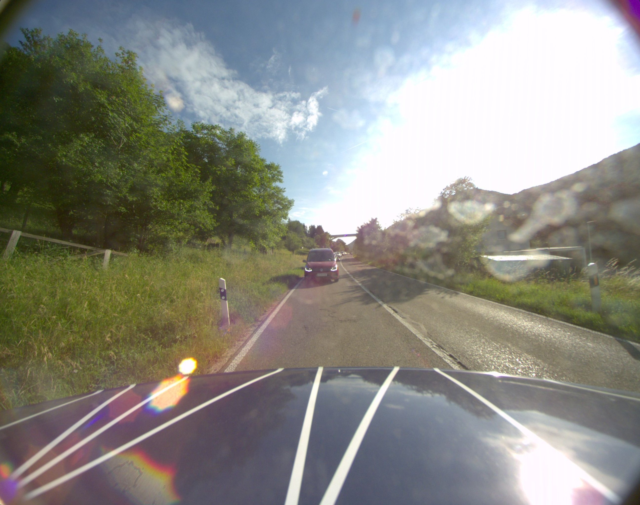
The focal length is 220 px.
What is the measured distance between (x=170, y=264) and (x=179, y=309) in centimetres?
452

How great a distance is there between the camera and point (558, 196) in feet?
104

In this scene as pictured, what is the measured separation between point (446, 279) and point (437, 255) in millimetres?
5159

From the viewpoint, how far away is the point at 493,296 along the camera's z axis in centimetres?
678

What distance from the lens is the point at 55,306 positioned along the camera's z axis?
3642 millimetres

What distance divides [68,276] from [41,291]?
32.5 inches

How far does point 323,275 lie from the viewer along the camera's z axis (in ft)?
36.3

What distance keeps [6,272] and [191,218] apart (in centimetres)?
468

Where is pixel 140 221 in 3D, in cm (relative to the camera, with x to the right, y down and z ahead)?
(-726, -133, 900)

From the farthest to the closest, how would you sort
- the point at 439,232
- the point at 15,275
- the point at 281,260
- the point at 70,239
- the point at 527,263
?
the point at 281,260 → the point at 439,232 → the point at 527,263 → the point at 70,239 → the point at 15,275

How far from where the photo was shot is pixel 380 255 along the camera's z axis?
32.0m

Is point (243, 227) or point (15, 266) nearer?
point (15, 266)

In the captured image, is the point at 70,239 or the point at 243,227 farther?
the point at 243,227

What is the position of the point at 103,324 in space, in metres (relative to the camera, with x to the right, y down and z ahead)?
(-3.71, 1.18, 3.83)

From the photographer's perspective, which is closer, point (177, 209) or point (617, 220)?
point (177, 209)

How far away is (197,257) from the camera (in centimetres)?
1180

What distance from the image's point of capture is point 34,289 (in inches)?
165

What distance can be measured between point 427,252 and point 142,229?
1469 centimetres

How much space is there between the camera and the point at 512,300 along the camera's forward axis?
6.05 m

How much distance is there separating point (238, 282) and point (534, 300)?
9.19 m

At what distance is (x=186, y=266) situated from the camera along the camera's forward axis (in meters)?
9.05

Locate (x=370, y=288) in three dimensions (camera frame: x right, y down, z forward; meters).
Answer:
(2.18, 1.47, 9.94)

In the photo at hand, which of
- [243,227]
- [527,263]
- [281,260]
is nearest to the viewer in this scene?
[527,263]
